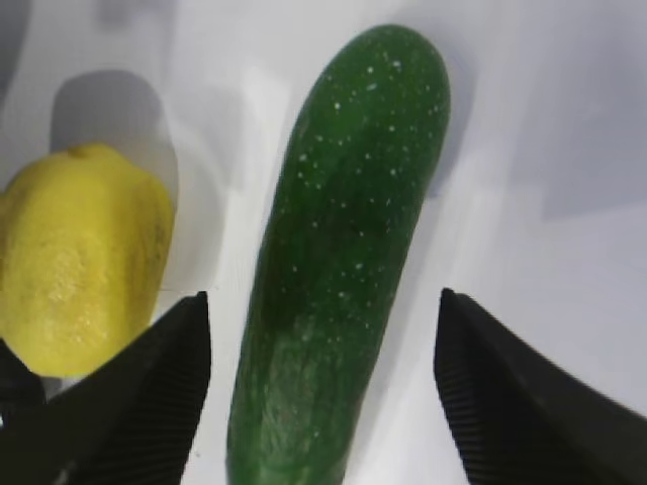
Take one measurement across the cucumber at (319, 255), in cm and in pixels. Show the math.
True size ≈ 4.1 cm
Opposite edges: (263, 239), (399, 280)
Apparent size = √((399 - 263)² + (280 - 239)²) = 142 px
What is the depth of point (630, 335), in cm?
17.7
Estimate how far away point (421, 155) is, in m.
0.13
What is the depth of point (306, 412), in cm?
13.9
